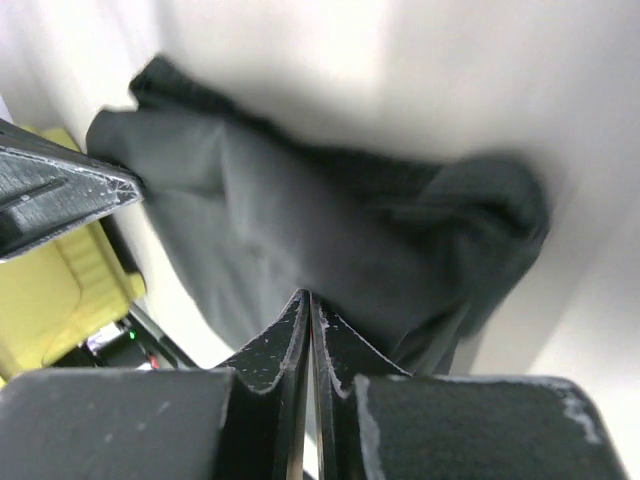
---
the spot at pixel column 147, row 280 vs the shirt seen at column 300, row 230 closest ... The shirt seen at column 300, row 230
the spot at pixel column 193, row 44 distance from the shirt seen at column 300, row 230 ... 0.134m
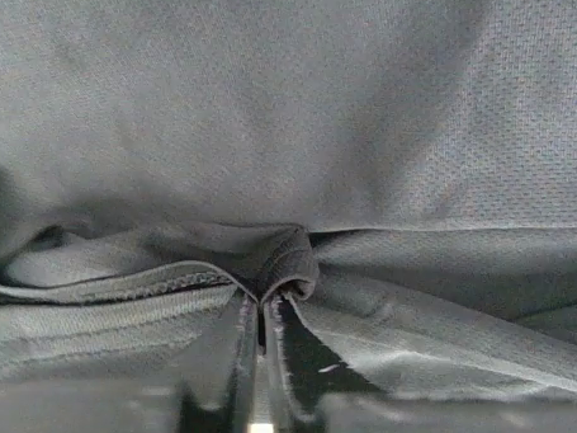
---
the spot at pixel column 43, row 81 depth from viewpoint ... 0.120m
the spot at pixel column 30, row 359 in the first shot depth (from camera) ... 0.406m
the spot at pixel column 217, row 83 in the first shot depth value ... 0.207m
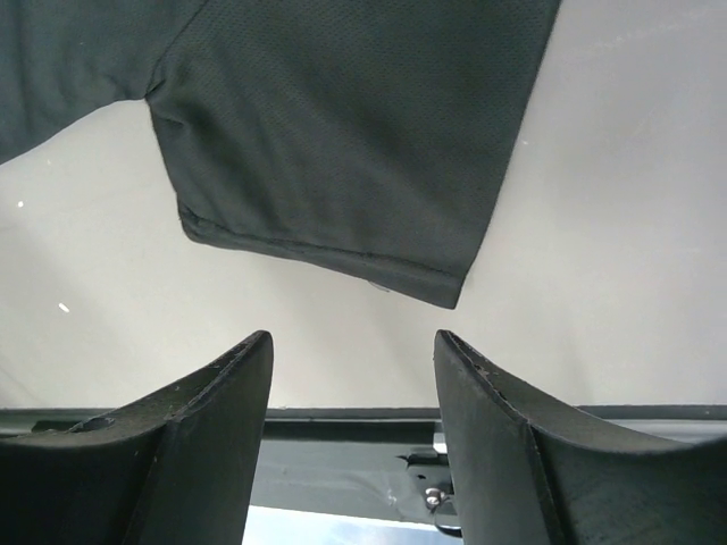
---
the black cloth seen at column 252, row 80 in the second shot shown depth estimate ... 0.117m
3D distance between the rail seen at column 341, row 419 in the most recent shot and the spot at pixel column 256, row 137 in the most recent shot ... 0.217m
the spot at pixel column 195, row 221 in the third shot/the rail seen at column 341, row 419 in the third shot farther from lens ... The rail seen at column 341, row 419 in the third shot
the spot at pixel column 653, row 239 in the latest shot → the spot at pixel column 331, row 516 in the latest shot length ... 0.381m
